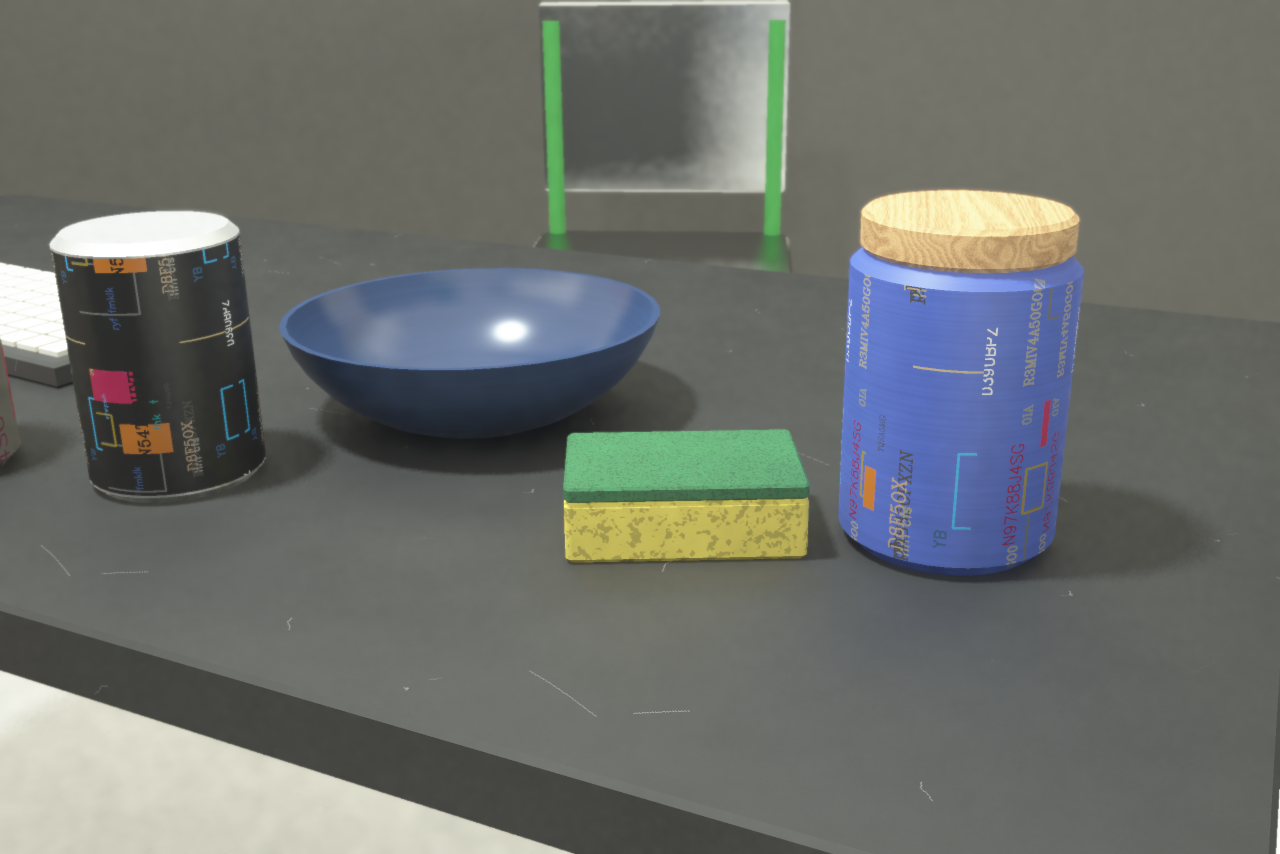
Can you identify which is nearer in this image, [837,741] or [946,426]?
[837,741]

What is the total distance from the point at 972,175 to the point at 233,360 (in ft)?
8.150

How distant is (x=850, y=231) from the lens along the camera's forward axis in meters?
2.874

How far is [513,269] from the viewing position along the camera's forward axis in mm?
717

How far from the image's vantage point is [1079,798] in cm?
35.4

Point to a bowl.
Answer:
[471, 336]

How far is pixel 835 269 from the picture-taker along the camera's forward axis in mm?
2907

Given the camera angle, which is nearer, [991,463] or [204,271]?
[991,463]

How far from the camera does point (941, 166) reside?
9.217 ft

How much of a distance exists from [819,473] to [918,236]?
0.156 m

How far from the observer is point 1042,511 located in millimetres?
475

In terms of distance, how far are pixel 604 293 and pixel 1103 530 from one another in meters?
0.291

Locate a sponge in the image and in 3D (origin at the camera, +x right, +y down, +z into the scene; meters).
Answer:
[684, 496], at (0.016, 0.026, 0.481)

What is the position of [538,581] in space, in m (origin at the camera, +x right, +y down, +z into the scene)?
(-0.037, 0.056, 0.478)

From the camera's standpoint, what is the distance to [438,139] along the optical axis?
2.880 meters

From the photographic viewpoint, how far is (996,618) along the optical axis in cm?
44.8

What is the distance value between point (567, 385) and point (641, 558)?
0.114 meters

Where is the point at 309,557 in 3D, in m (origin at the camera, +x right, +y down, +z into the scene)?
(-0.126, 0.050, 0.498)

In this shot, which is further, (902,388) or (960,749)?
(902,388)
